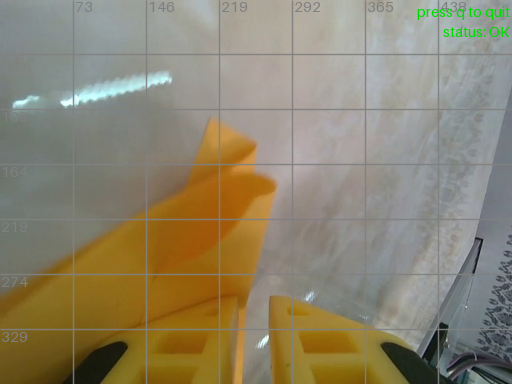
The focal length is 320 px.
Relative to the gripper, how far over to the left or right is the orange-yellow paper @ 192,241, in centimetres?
1.4 cm left
